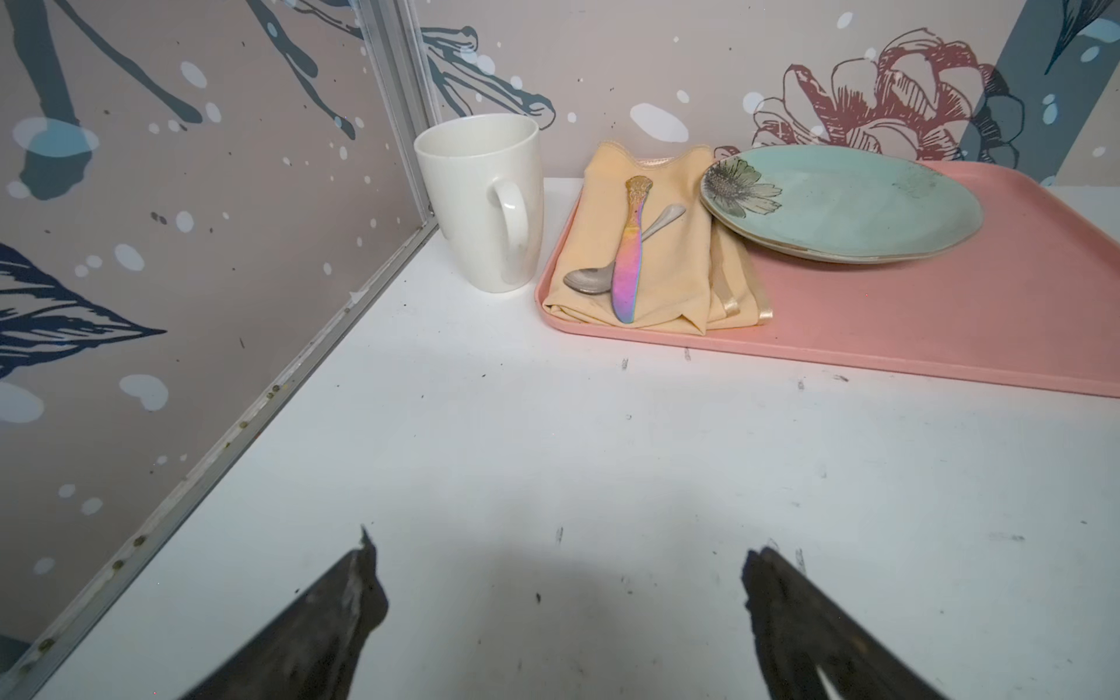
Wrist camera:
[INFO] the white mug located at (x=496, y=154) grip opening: 2.8 inches
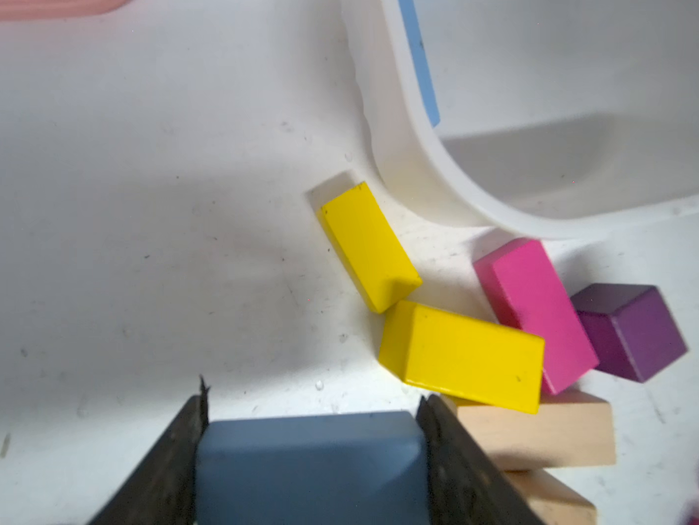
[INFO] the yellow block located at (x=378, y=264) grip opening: 1.0 inches
